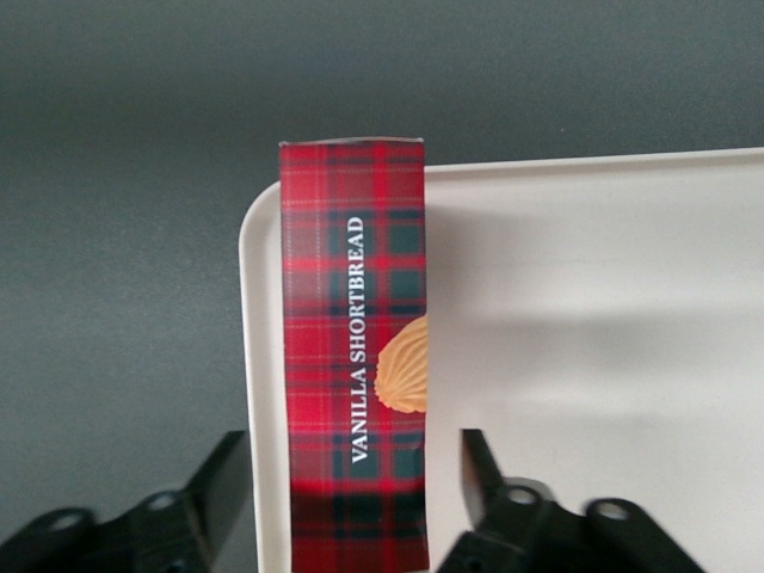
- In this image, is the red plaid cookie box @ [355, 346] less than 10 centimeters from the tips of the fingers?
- Yes.
